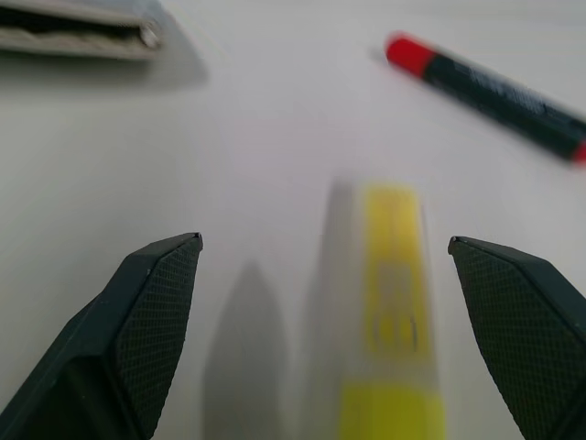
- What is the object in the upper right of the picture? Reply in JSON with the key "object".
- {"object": "dark marker with red ends"}
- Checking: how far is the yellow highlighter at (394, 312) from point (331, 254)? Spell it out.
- Three centimetres.
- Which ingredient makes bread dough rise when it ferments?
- Yeast
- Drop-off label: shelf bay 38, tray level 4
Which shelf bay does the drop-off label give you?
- The label gives shelf bay 38.
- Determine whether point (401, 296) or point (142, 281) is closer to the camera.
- Point (142, 281).
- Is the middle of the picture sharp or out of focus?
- Out of focus
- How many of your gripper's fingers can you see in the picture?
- Two
